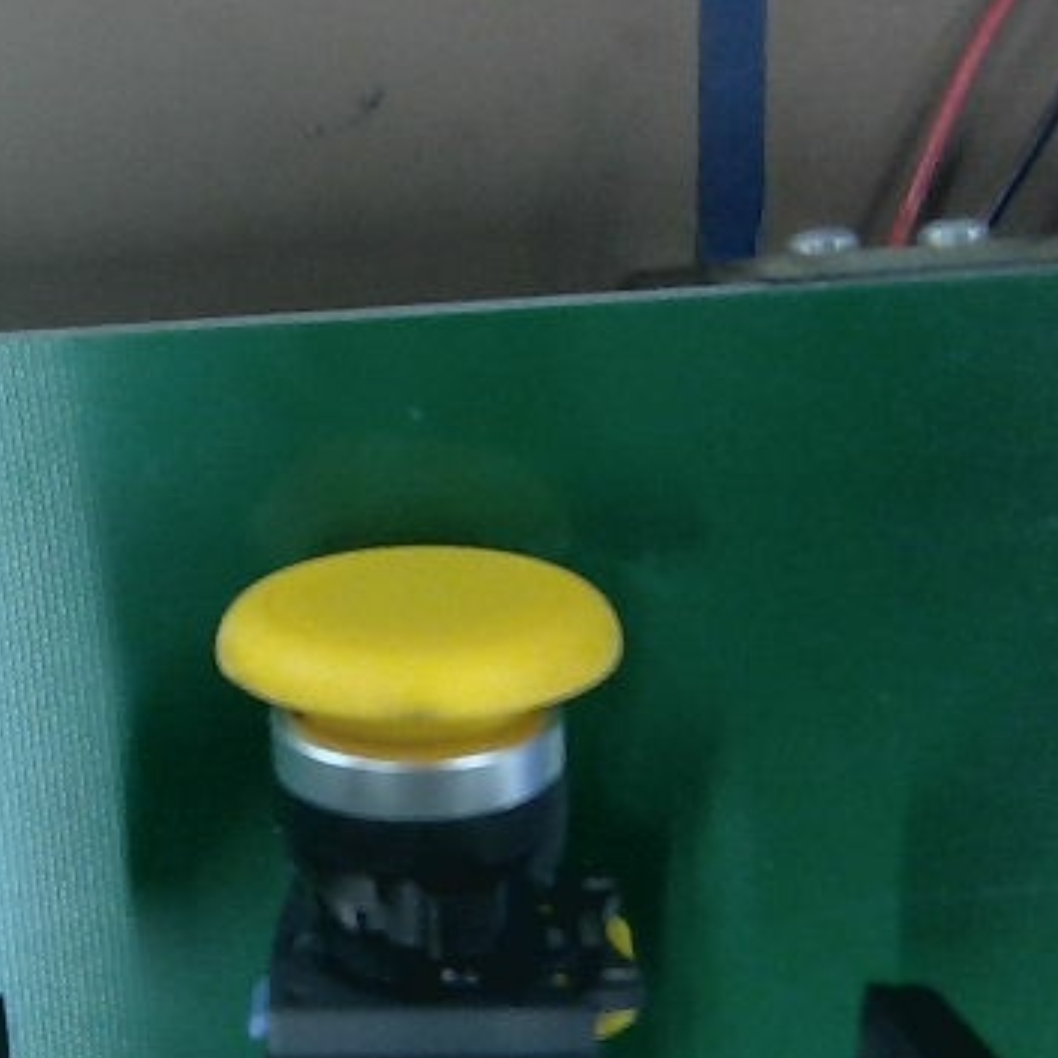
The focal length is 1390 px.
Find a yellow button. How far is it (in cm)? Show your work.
Pixel: (415, 654)
Endpoints: (217, 653), (618, 653)
Apparent span = 618 − 217 = 401 px
Actual span ≈ 4.3 cm
Distance from the camera = focal length × actual span / apparent span = 1390 × 4.3 / 401 = 14.9 cm
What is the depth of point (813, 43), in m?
0.21
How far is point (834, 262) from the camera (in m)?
0.16
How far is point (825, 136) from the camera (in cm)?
21.4
